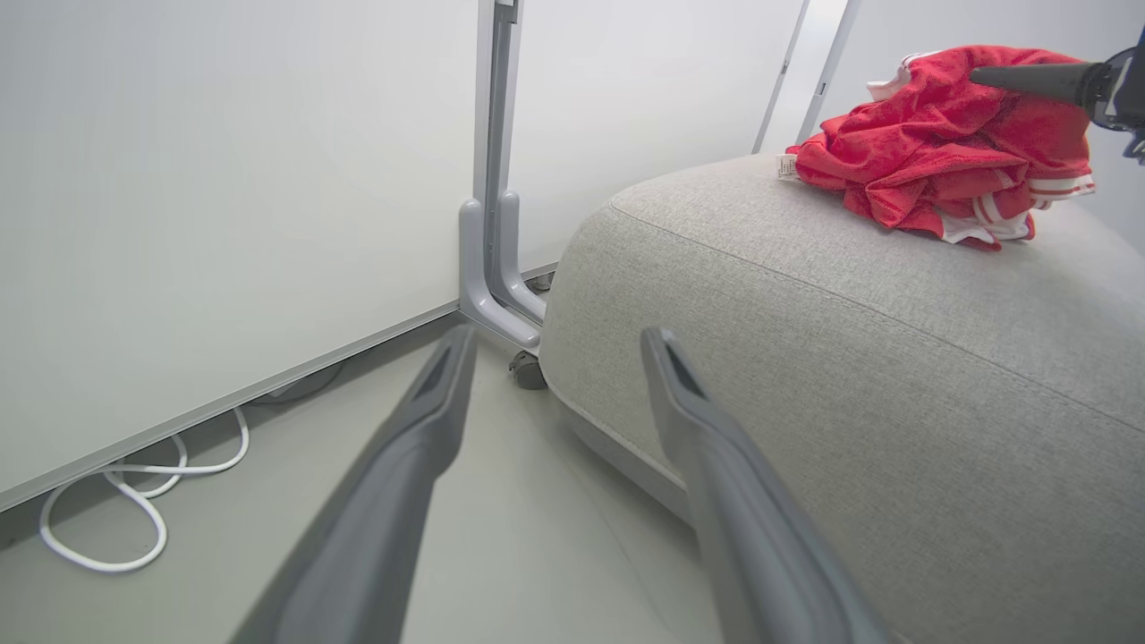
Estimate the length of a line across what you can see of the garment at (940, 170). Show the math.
True span ≈ 14.7 cm
Endpoints: (930, 53), (947, 240)
Span in the image = √((947 - 930)² + (240 - 53)²) = 188 px
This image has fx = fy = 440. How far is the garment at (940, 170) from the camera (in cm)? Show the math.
Distance from the camera = focal length · true span / span in the image = 440 · 14.7 / 188 = 34.4 cm
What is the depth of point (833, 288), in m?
0.307
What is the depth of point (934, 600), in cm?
28.4
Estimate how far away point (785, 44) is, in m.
1.234
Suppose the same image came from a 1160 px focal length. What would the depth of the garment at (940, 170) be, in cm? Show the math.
Distance from the camera = focal length · true span / span in the image = 1160 · 14.7 / 188 = 90.7 cm
